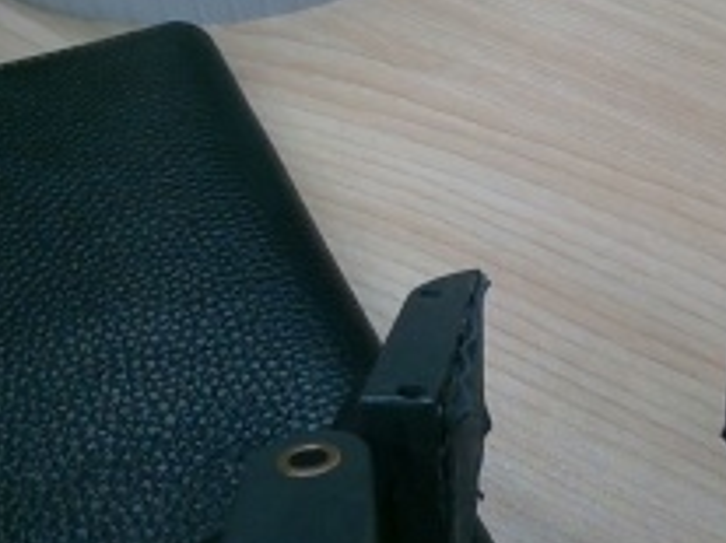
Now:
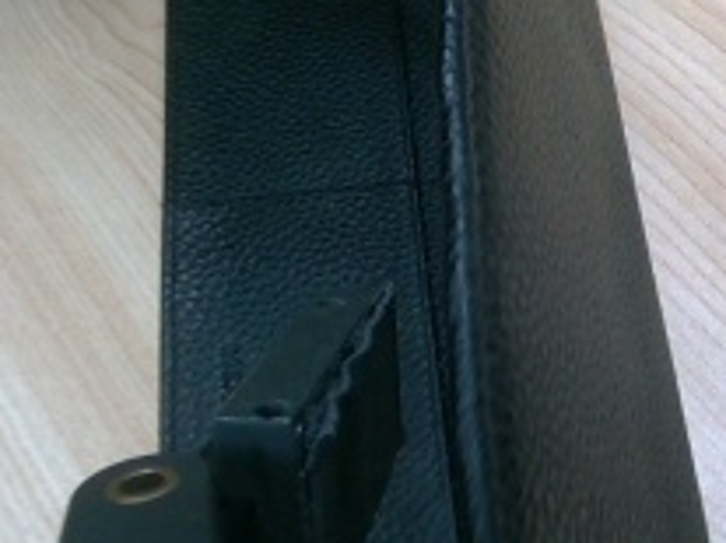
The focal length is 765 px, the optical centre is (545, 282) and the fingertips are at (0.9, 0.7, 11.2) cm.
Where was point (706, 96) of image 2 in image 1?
[463, 197]
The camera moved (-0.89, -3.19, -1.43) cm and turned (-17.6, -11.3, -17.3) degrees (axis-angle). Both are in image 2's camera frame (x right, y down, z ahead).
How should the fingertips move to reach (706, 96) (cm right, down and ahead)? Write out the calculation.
Match in image 1: (463, 197)
Lens distortion: small
Without the rotation = (463, 197) rotated by (17.6, 11.3, 17.3) degrees = (682, -54)
Parallax in y = -54 - 96 = -150 px
Pixels from centre = -54 - 282 = -336 px
Depth = (focal length * move down - pixels from centre * move ahead) / parallax = (765 * (-3.19) - (-336) * (-1.43)) / (-150) = (-2440.35 - 480.48) / (-150) = -2920.83 / (-150) = 19.5 cm
Right of the camera = (x - centre x) * depth / focal length = (706 - 545) * 19.5 / 765 = 4.1 cm
Down from the camera = (y - centre y) * depth / focal length = (96 - 282) * 19.5 / 765 = -4.7 cm
Offset = (right, down, depth) - fingertips = (4.1, -4.7, 19.5) - (0.9, 0.7, 11.2) = (3.2, -5.4, 8.3) cm
Is that point where the fingertips would close? no
